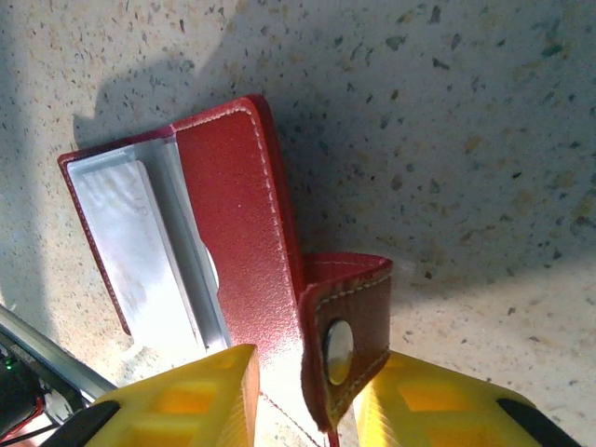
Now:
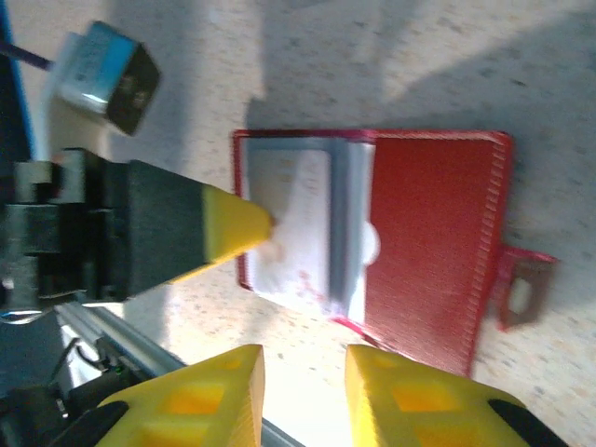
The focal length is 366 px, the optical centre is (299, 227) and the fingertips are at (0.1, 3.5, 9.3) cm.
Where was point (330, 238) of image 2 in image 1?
[177, 261]
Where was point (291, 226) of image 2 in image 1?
[141, 258]
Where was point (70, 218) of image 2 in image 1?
out of view
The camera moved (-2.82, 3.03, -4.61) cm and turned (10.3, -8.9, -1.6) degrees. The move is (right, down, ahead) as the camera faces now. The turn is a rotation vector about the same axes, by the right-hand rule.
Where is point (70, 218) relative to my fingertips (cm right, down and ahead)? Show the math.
Same point in image 1: out of view, so can't triangulate
Depth by eye ≈ 14.6 cm
Right of the camera ≈ -9.3 cm
Down from the camera ≈ -0.4 cm
Offset = (right, down, depth) − fingertips = (-9.3, -0.4, 14.6) − (0.1, 3.5, 9.3) = (-9.4, -3.9, 5.3) cm
Between the fingers? no
